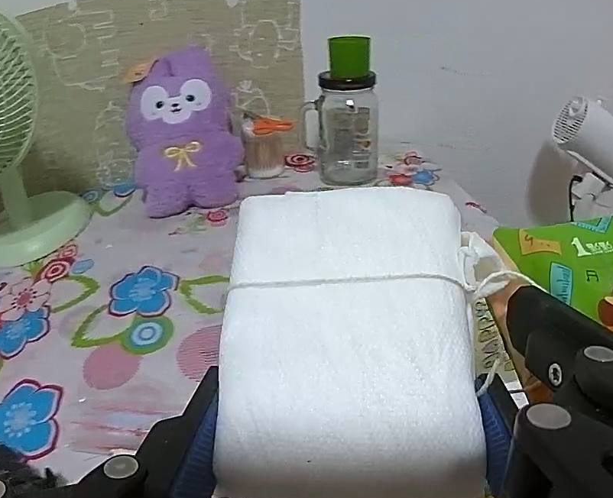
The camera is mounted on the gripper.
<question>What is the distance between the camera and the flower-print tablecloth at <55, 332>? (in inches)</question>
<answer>about 15.6 in</answer>
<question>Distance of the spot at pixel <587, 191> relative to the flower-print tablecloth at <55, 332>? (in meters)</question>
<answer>about 0.782 m</answer>
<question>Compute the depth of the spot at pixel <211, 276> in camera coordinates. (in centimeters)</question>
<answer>about 45.5 cm</answer>
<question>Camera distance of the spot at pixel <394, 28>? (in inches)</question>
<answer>about 25.3 in</answer>
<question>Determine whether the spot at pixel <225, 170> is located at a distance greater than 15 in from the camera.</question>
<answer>yes</answer>
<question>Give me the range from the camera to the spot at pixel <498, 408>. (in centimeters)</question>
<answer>about 9.2 cm</answer>
